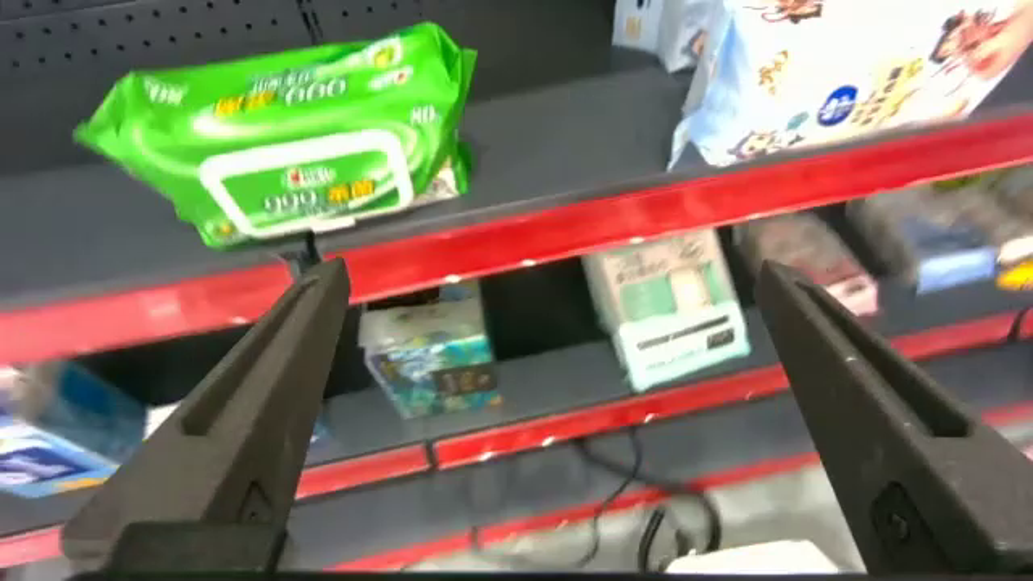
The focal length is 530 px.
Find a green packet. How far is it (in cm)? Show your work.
Position in the image: (288, 142)
Edge pixels: (126, 169), (460, 112)
Apparent size = √((460 − 126)² + (169 − 112)²) = 339 px
True size ≈ 19.3 cm
Distance from the camera = focal length × true size / apparent size = 530 × 19.3 / 339 = 30.2 cm
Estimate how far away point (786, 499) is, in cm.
123.9
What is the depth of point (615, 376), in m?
0.724
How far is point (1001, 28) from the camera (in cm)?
31.7
